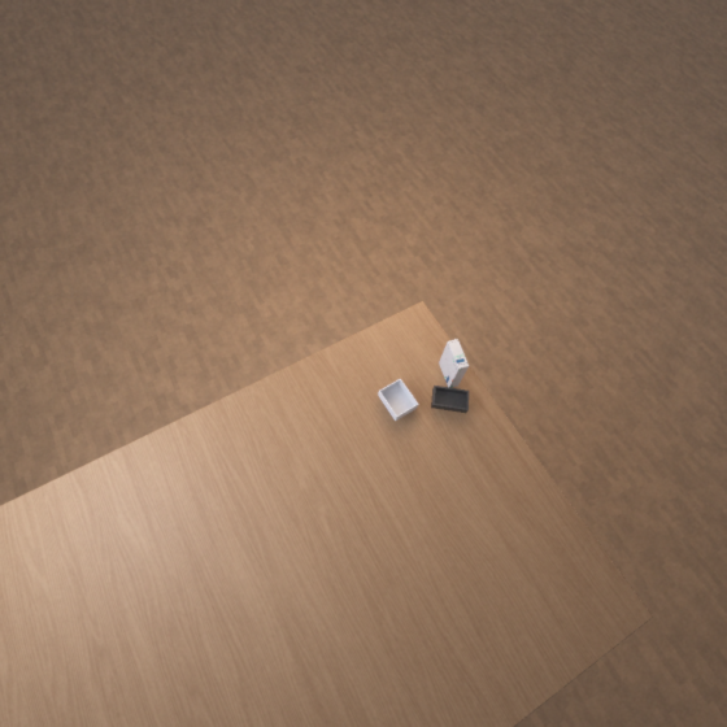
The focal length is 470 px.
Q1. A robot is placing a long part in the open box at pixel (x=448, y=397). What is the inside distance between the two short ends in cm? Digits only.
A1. 6.4

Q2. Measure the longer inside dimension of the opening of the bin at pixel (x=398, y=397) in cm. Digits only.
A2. 6.0

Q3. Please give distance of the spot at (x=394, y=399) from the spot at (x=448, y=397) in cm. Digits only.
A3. 11.0

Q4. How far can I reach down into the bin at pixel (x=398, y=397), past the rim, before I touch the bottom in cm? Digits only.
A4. 2.3

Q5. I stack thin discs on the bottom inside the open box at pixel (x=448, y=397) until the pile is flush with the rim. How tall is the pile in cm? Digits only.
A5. 1.5

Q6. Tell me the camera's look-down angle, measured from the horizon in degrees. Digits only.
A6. 65

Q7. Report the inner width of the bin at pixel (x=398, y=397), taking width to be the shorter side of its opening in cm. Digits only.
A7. 4.8

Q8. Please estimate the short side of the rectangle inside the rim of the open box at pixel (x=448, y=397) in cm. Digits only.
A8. 3.5

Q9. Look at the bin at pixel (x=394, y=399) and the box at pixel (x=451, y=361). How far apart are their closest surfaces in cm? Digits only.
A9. 8.1

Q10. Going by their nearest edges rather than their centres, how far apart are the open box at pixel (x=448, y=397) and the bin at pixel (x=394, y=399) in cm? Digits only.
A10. 2.9

